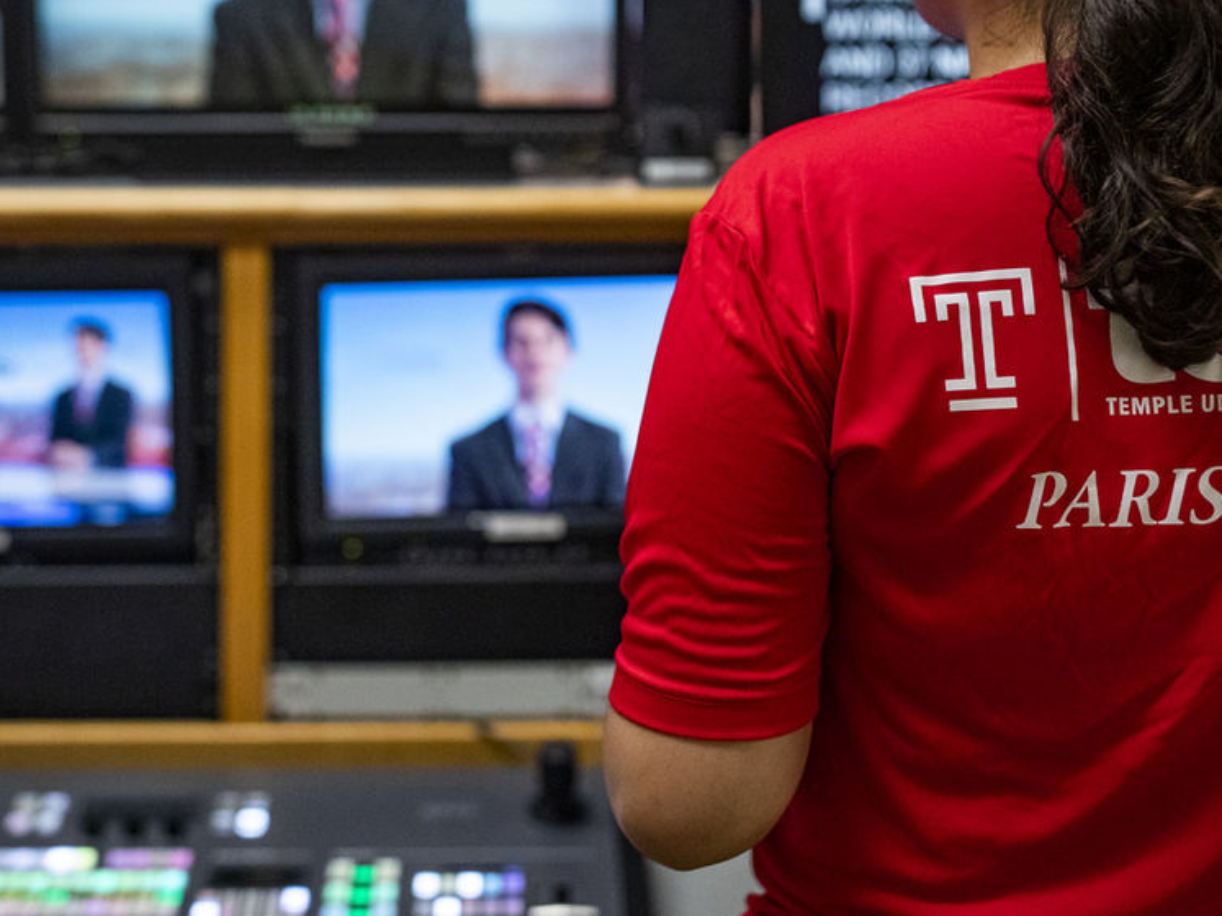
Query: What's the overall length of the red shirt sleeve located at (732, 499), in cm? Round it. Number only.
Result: 27
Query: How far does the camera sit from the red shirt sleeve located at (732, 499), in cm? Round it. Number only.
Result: 115
